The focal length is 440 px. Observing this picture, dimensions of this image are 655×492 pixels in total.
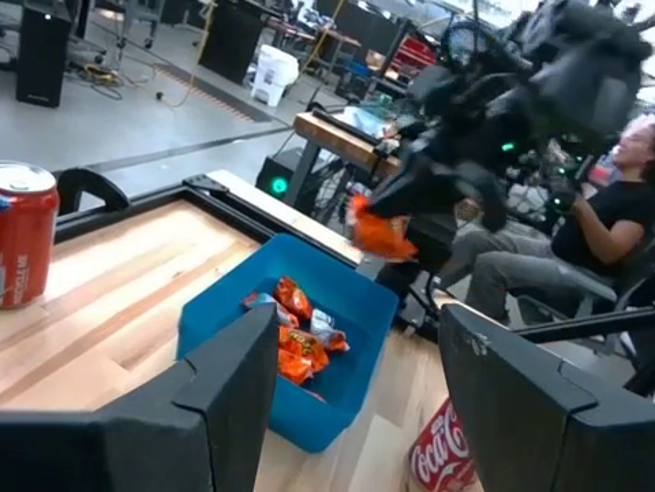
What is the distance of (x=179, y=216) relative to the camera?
0.67 metres

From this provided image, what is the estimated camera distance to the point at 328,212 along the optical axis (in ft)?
9.28

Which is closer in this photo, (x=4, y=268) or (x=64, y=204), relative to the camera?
(x=4, y=268)

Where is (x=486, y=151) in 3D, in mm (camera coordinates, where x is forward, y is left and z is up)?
(378, -135, 81)

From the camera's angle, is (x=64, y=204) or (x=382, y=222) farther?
(x=64, y=204)

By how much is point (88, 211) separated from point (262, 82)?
5146mm

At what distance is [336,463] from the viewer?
40.8 cm

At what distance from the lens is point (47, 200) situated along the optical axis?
37.5 centimetres

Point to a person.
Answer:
[607,205]

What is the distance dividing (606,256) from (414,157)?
1696 mm

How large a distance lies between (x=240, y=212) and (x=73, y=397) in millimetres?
443

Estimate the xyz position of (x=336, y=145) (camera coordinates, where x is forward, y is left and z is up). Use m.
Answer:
(1.704, -0.033, 0.385)

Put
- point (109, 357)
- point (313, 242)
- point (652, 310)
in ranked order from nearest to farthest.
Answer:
point (109, 357) < point (652, 310) < point (313, 242)

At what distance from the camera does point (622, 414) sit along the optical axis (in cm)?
5.9

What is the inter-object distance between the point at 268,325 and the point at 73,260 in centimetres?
49.0

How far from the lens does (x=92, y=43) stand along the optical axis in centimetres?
437.2

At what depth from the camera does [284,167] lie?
2237 mm

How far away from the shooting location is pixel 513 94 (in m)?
0.37
